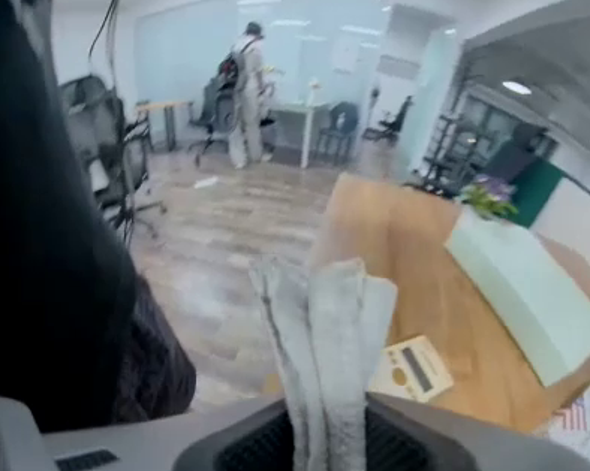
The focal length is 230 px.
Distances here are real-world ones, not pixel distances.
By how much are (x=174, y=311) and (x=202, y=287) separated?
21.6 cm

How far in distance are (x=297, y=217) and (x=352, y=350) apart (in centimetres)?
191.7

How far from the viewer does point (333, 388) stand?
0.08 metres

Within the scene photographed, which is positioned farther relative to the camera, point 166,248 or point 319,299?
point 166,248

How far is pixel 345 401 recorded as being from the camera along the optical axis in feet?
0.24

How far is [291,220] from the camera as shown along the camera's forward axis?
194.5 centimetres

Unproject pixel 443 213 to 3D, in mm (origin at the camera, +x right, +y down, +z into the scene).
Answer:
(407, -76, 548)

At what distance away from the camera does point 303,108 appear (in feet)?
8.82

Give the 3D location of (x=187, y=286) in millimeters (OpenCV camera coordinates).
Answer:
(-653, 288, 1311)

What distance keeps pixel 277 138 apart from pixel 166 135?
1.81 metres

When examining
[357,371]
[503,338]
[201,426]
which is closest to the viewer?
[201,426]

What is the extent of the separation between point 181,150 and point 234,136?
3.831 ft

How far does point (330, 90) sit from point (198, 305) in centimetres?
338.7

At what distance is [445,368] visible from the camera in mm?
203

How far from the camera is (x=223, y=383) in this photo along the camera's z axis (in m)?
0.86

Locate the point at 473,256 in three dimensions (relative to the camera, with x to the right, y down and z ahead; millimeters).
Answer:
(328, 28, 339)

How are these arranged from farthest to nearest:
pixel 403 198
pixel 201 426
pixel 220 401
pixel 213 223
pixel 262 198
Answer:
pixel 262 198 → pixel 213 223 → pixel 220 401 → pixel 403 198 → pixel 201 426

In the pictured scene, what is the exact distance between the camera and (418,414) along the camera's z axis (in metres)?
0.06

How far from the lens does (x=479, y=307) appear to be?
0.29m

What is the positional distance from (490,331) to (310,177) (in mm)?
2654

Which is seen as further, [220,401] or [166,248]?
[166,248]

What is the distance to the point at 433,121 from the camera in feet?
9.82

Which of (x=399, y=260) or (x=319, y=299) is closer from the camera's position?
(x=319, y=299)
